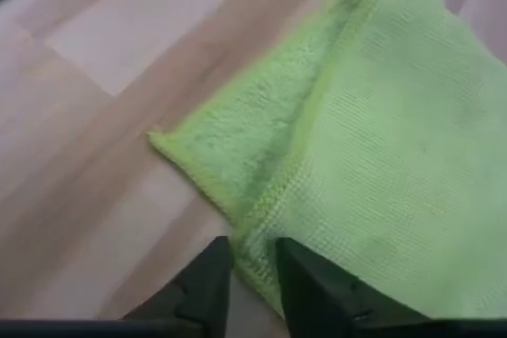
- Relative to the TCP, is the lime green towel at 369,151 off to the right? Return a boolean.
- true
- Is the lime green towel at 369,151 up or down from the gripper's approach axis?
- up
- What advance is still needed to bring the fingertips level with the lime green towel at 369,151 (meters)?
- about 0.027 m
